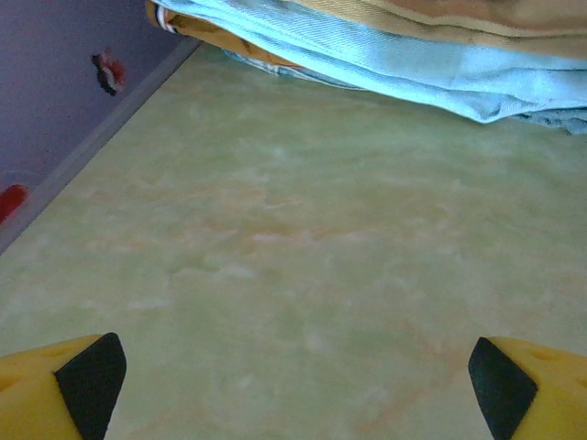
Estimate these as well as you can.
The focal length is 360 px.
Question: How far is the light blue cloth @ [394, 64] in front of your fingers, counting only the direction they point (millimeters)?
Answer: Around 173 millimeters.

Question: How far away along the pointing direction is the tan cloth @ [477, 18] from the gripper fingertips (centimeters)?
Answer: Around 15.1 centimeters.

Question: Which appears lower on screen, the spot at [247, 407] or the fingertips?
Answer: The spot at [247, 407].

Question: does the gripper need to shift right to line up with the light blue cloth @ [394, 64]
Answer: Yes.

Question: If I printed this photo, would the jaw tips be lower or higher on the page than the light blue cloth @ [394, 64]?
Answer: Lower.

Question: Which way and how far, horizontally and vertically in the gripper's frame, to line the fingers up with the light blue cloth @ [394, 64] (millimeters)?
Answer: Right by 58 millimeters, then up by 48 millimeters.

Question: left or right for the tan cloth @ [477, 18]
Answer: Right.

